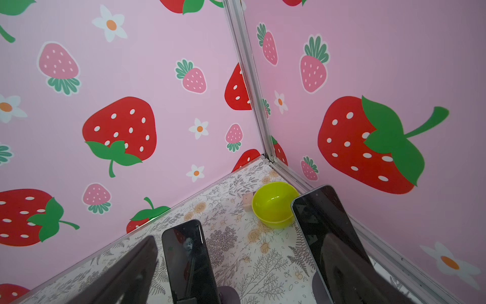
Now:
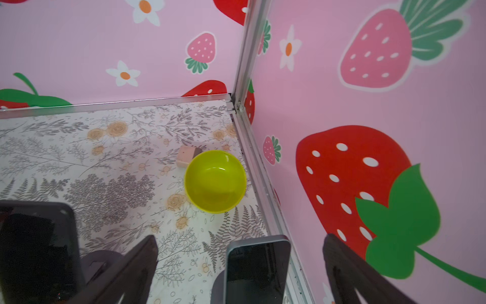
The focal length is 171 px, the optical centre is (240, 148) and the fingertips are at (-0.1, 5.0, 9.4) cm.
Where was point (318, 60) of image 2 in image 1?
[295, 94]
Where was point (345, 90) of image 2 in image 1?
[314, 95]
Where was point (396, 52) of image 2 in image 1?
[317, 66]
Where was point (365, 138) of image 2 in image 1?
[338, 107]
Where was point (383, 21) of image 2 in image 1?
[305, 61]
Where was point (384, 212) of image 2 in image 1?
[379, 133]
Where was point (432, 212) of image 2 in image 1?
[388, 111]
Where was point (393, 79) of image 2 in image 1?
[324, 75]
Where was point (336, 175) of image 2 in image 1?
[347, 141]
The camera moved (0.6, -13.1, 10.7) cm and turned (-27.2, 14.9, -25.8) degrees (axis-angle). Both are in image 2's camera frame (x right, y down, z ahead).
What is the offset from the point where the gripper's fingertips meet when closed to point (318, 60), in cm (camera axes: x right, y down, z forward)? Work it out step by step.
Match in image 1: (295, 94)
Lens distortion: small
Corrected for the turn = (295, 94) rotated by (27.2, -14.9, 25.8) degrees = (299, 21)
Shift in y = 21 - 60 = -39 px
Pixels from centre = 21 - 148 = -127 px
Depth = (focal length * move down - pixels from centre * move ahead) / shift = (171 * (-13.1) - (-127) * 10.7) / (-39) = (-2240.1 - (-1358.9)) / (-39) = -881.2 / (-39) = 22.6 cm
Right of the camera ~ 10.4 cm
Down from the camera ~ -10.8 cm
From the fingertips = (right, down, depth) - fingertips = (10.4, -10.8, 22.6) - (-0.1, 5.0, 9.4) = (10.5, -15.8, 13.2) cm
Would closing now pinch that exact spot? no
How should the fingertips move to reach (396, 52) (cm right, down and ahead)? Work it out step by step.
Match in image 1: (317, 66)
Lens distortion: small, but non-square pixels can throw off triangulation
Depth by eye ~ 14.9 cm
Right of the camera ~ 13.7 cm
Down from the camera ~ -7.8 cm
From the fingertips = (right, down, depth) - fingertips = (13.7, -7.8, 14.9) - (-0.1, 5.0, 9.4) = (13.8, -12.8, 5.5) cm
Would closing now pinch that exact spot? no
